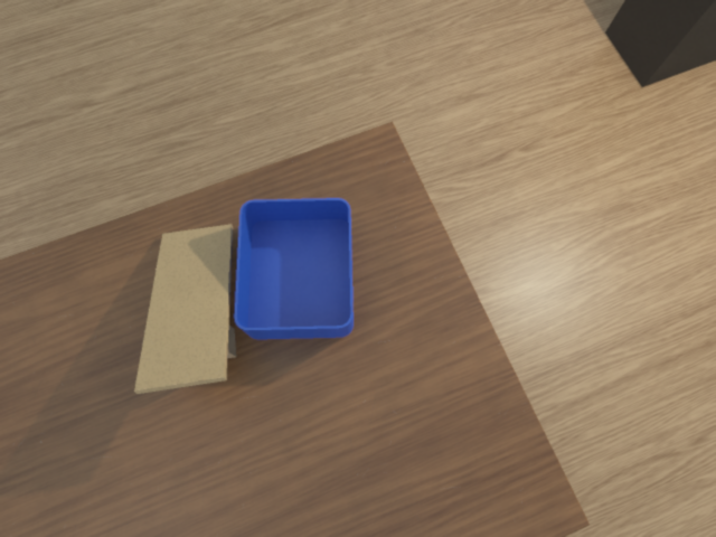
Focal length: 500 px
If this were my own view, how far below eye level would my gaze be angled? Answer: 72°.
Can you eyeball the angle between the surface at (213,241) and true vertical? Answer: 66°.
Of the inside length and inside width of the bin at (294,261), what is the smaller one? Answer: 14 cm.
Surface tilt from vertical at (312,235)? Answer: 90°.
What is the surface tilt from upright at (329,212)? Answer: 0°.
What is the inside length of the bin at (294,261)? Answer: 17 cm.
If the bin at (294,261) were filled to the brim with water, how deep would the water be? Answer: 6 cm.
